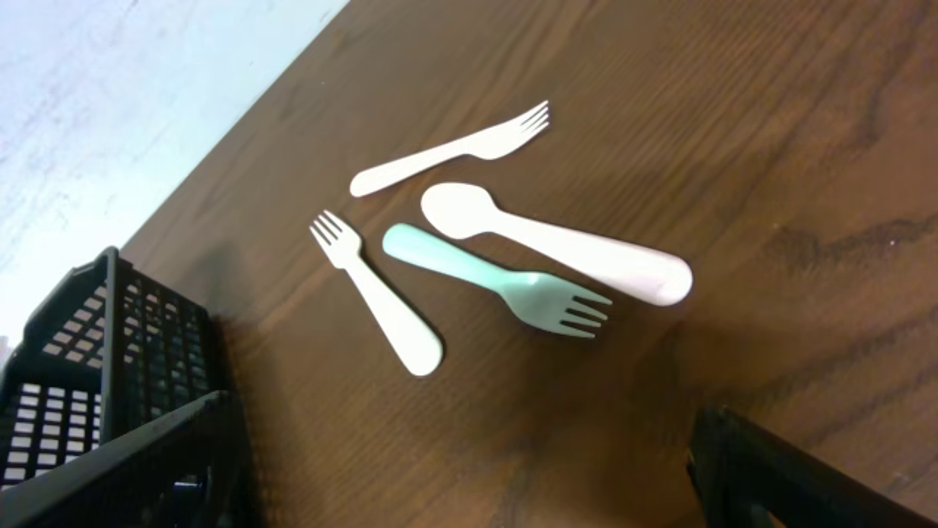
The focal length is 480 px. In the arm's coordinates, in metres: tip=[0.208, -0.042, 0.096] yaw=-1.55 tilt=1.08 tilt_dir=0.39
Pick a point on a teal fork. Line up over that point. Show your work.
Teal fork: at (491, 276)
Going straight down, the gripper lands at: (632, 486)
Offset right in the image ≈ -0.056 m
Offset up in the image ≈ 0.103 m
Image right, in the arm's axes = (cos(yaw), sin(yaw)) = (cos(-1.55), sin(-1.55)) = (0.021, -1.000)
Image up, in the arm's axes = (-sin(yaw), cos(yaw)) = (1.000, 0.021)
Move = offset right × image right + offset up × image up = -0.056 × (0.021, -1.000) + 0.103 × (1.000, 0.021) = (0.102, 0.058) m
Target = tip + move = (0.208, -0.042) + (0.102, 0.058) = (0.310, 0.016) m
Distance to move = √(0.102² + 0.058²) = 0.117 m
Lined up before the move (within 0.02 m)? 0.117 ≥ 0.02, so no
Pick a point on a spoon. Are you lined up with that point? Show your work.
Spoon: at (564, 251)
Going straight down, the gripper lands at: (632, 486)
Offset right in the image ≈ -0.015 m
Offset up in the image ≈ 0.105 m
Image right, in the arm's axes = (cos(yaw), sin(yaw)) = (cos(-1.55), sin(-1.55)) = (0.021, -1.000)
Image up, in the arm's axes = (-sin(yaw), cos(yaw)) = (1.000, 0.021)
Move = offset right × image right + offset up × image up = -0.015 × (0.021, -1.000) + 0.105 × (1.000, 0.021) = (0.105, 0.017) m
Target = tip + move = (0.208, -0.042) + (0.105, 0.017) = (0.313, -0.025) m
Distance to move = √(0.105² + 0.017²) = 0.106 m
Lined up (within 0.02 m)? 0.106 ≥ 0.02, so no
